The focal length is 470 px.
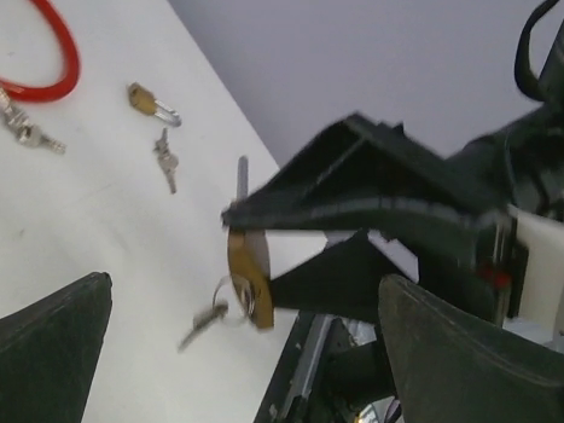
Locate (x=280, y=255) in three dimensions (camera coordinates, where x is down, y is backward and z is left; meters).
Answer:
(0.057, -0.607, 0.002)

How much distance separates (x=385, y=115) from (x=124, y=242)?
492mm

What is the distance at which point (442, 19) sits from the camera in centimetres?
67.9

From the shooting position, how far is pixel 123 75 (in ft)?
1.653

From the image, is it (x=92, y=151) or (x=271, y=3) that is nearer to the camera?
(x=92, y=151)

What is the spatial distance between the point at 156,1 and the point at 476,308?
63.5cm

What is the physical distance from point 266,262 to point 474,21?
587 millimetres

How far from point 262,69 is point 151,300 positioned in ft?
1.616

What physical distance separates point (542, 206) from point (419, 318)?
14.4 cm

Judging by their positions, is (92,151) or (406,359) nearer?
(406,359)

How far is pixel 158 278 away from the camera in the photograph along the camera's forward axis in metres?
0.393

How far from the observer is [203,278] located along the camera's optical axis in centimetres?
44.6

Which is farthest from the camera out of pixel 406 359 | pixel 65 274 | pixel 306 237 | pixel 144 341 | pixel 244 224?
pixel 306 237

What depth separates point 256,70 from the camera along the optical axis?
0.760 metres

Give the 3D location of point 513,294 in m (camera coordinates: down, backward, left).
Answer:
(0.036, -0.206, -0.099)

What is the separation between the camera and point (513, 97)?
689 millimetres

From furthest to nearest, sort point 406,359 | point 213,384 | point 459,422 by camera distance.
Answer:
point 213,384
point 406,359
point 459,422

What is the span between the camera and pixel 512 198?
22.0 centimetres

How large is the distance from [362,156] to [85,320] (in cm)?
15.1

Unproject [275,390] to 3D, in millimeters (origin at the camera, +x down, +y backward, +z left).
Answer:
(187, -485, 7)

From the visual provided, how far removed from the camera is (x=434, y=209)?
186 millimetres

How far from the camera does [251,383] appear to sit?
16.93 inches

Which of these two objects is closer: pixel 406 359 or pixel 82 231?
pixel 406 359
